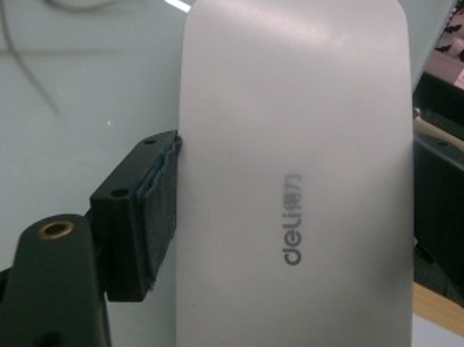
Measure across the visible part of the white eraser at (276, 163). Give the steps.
Actual span ≈ 6.2 cm
Endpoints: (180, 163), (411, 163)
Span in pixels = 411 - 180 = 231 px
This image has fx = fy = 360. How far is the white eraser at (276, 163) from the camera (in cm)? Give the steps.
Distance from the camera = focal length × actual span / span in pixels = 360 × 6.2 / 231 = 9.7 cm
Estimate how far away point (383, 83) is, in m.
0.098
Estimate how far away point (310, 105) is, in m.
0.098
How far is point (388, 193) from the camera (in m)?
0.094
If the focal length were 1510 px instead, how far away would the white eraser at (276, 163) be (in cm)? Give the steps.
Distance from the camera = focal length × actual span / span in pixels = 1510 × 6.2 / 231 = 40.5 cm
